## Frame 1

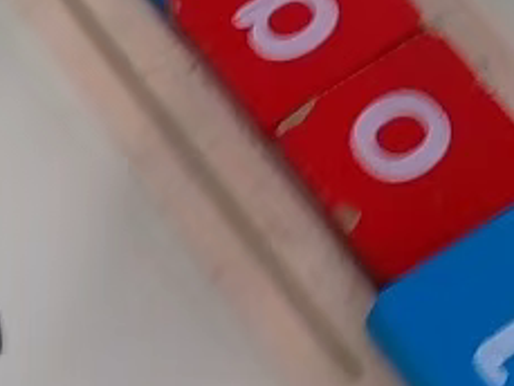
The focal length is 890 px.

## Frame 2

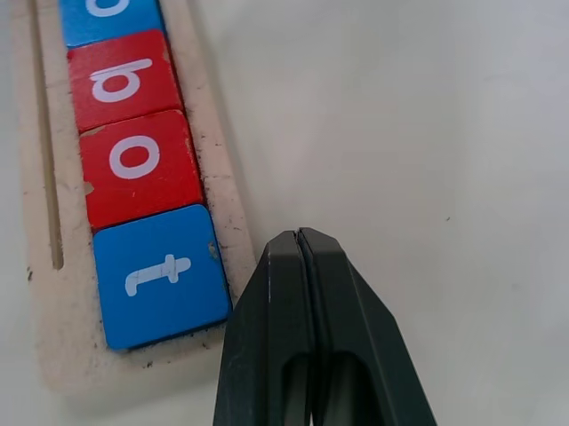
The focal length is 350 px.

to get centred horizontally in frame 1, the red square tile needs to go left.
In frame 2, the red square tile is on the left.
